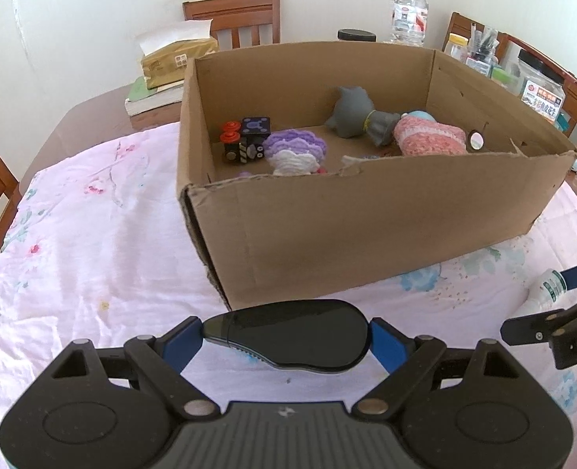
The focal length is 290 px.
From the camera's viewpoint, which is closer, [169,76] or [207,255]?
[207,255]

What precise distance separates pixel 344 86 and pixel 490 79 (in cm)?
16.3

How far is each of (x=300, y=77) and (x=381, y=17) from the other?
125.3 cm

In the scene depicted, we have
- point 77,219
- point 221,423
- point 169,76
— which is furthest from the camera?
point 169,76

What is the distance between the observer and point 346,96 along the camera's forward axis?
0.283m

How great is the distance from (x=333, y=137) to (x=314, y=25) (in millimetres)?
1113

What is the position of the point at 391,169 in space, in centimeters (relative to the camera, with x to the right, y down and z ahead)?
(4.1, -2.6, 11.0)

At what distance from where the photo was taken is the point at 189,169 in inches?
4.28

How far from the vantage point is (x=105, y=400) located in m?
0.052

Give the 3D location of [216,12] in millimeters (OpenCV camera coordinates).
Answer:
(-276, -879, 887)

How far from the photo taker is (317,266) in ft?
0.506

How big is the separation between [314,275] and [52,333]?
202 millimetres

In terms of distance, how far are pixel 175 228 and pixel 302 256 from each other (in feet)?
0.434

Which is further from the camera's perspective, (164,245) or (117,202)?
(117,202)

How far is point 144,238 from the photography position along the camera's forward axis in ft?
0.729

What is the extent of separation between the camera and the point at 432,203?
0.444 ft

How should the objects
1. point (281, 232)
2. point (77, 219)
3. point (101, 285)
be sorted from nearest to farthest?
1. point (281, 232)
2. point (101, 285)
3. point (77, 219)

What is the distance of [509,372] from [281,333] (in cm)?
10.0

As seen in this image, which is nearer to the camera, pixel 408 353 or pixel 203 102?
pixel 408 353

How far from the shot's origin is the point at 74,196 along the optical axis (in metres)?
0.261

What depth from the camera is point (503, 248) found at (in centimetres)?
21.0

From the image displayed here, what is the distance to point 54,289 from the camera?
188 mm

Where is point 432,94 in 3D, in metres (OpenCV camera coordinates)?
(0.182, -0.180, 0.313)
